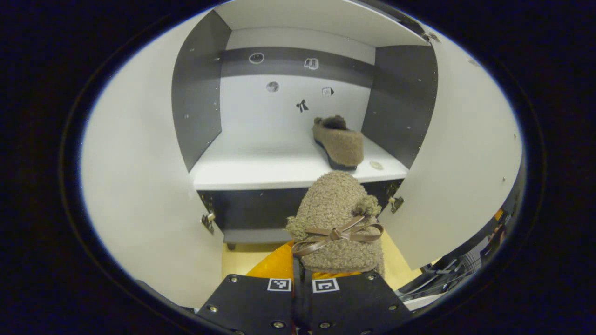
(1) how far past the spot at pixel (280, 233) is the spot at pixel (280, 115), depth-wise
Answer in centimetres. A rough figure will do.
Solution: 8 centimeters
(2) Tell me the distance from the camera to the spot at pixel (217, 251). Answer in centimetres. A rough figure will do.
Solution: 28 centimeters
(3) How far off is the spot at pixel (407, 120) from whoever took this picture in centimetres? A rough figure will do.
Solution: 32 centimeters
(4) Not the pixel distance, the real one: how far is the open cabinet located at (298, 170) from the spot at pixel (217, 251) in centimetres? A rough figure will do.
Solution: 31 centimeters
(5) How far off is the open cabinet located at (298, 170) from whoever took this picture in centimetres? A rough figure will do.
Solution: 27 centimeters
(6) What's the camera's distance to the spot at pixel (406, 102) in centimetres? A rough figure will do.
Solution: 30 centimeters
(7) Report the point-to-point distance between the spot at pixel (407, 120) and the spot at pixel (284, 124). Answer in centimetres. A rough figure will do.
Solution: 38 centimeters
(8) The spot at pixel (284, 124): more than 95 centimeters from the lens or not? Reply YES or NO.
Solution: NO
